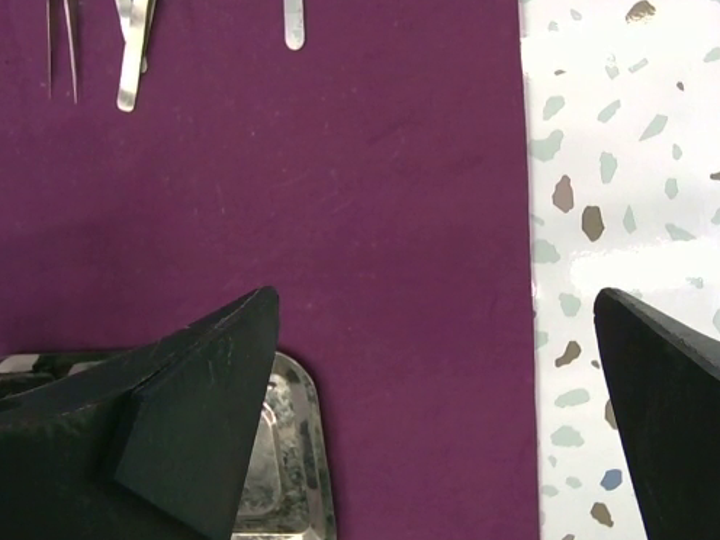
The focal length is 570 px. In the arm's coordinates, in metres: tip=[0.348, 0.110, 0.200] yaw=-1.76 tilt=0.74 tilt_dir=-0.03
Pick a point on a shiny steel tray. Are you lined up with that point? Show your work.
Shiny steel tray: at (286, 521)
Spot straight below the gripper: (485, 218)
Gap right in the image ≈ -0.133 m
Gap up in the image ≈ -0.211 m
Image right, in the arm's axes = (cos(yaw), sin(yaw)) = (cos(-1.76), sin(-1.76)) = (-0.188, -0.982)
Image up, in the arm's axes = (-sin(yaw), cos(yaw)) = (0.982, -0.188)
Move = gap right * image right + gap up * image up = -0.133 * (-0.188, -0.982) + (-0.211) * (0.982, -0.188) = (-0.182, 0.170) m
Target = tip + move = (0.348, 0.110) + (-0.182, 0.170) = (0.166, 0.280) m
Distance to move = sqrt((-0.182)^2 + 0.170^2) = 0.249 m
Lined up (within 0.02 m)? 0.249 >= 0.02, so no
